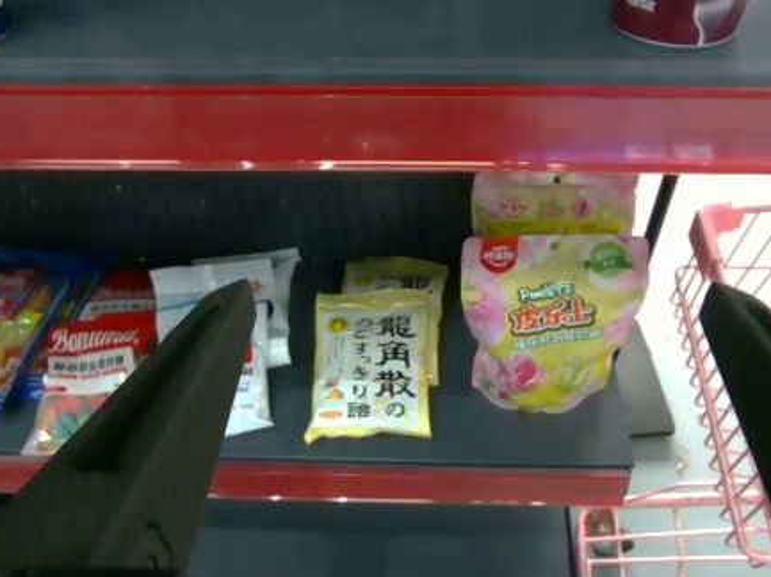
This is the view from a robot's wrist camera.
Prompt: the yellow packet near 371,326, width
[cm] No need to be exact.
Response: 12 cm

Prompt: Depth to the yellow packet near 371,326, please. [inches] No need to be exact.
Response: 26 in

